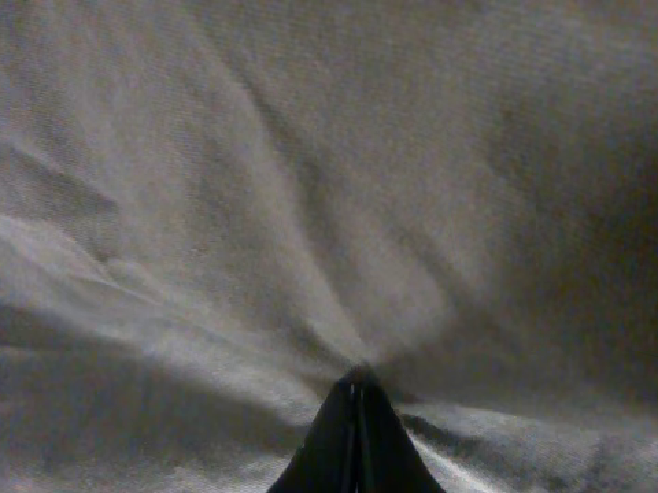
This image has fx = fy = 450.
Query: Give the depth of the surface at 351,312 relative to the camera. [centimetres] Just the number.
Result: 9.1
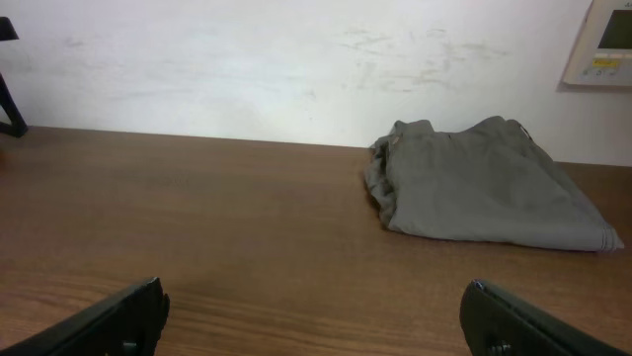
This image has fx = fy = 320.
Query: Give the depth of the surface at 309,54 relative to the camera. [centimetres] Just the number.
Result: 55.4
